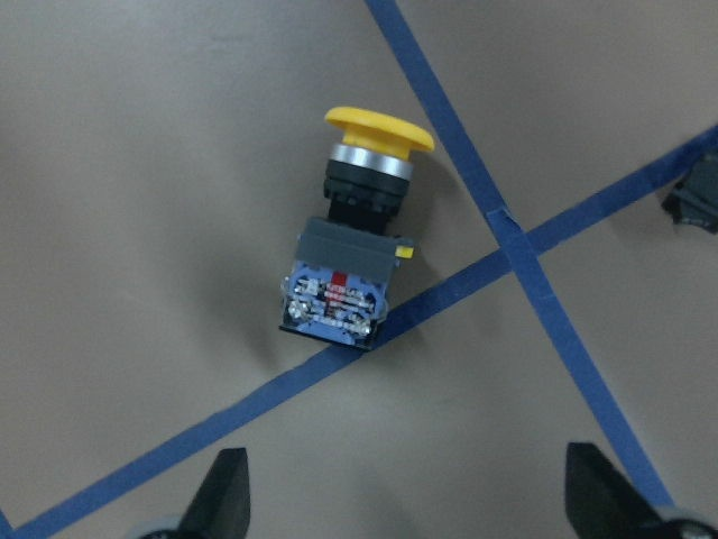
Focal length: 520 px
The point at 147,43 is at a depth of twenty centimetres.
The segment joining the point at 369,482 and the point at 472,211 has a length of twelve centimetres.
The distance from the camera to the point at 35,421 is twenty-one centimetres.
